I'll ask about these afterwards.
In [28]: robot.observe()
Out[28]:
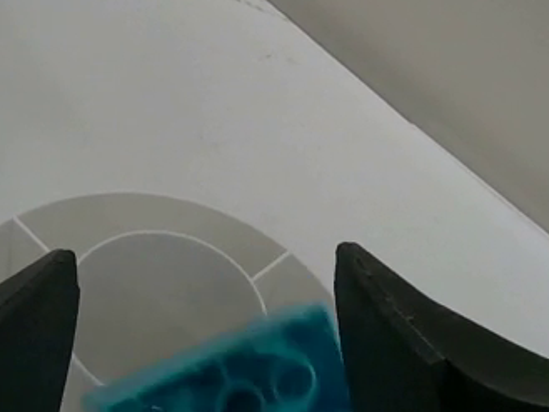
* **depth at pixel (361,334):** 12.2 cm
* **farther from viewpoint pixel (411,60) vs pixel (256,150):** pixel (411,60)
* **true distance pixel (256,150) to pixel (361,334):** 33.7 cm
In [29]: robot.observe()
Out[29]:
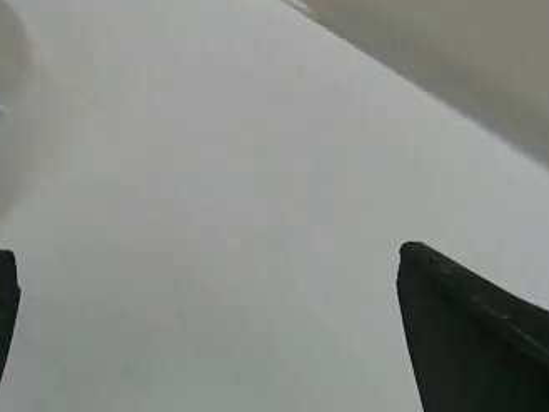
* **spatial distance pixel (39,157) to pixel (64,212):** 4.3 cm
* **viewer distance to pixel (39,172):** 39.3 cm
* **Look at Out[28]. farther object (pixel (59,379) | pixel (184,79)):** pixel (184,79)
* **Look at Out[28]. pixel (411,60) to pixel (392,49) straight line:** 2.2 cm
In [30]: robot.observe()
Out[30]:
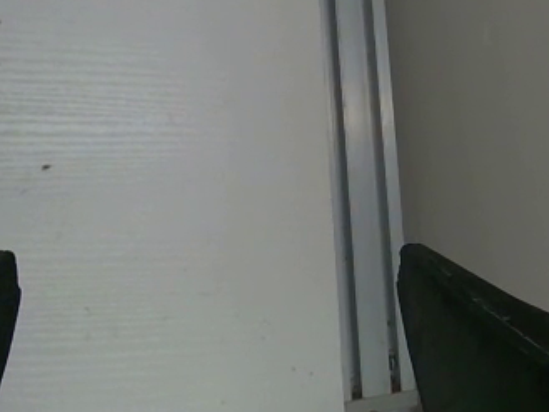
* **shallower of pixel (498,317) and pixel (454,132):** pixel (498,317)
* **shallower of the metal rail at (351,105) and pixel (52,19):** pixel (52,19)
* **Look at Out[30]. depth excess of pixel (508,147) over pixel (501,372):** 29.8 cm
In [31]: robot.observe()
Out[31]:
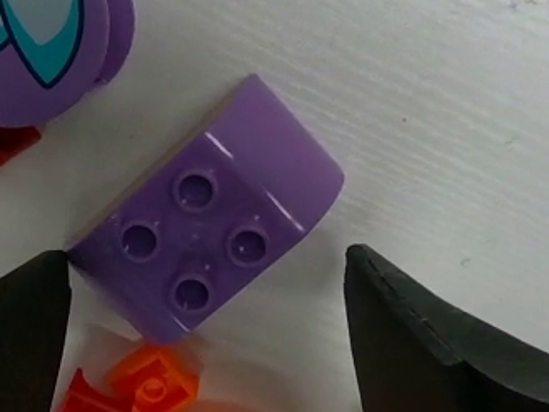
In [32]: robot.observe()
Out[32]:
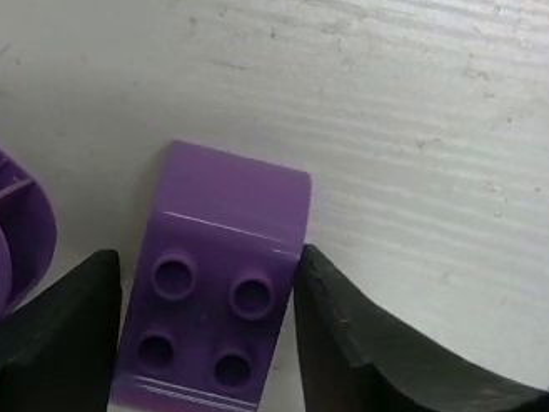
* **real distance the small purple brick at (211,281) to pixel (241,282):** 0.6 cm
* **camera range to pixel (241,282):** 12.9 cm
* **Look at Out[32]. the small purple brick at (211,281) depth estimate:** 13.1 cm
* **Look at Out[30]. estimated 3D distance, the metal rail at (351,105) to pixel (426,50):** 6.8 cm
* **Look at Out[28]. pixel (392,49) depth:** 56.1 cm
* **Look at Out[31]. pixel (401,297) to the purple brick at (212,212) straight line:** 4.5 cm
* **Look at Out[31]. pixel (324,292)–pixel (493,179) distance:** 4.8 cm
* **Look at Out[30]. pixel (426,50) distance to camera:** 43.9 cm
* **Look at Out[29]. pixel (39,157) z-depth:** 39.9 cm
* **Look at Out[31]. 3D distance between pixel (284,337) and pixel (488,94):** 7.7 cm
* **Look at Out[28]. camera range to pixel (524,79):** 48.0 cm
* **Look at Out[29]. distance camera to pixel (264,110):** 48.1 cm
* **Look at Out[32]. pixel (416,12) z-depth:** 14.3 cm
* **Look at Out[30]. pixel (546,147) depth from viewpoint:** 37.3 cm
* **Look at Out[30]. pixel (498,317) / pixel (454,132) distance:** 34.1 cm
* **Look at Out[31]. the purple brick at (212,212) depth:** 13.7 cm
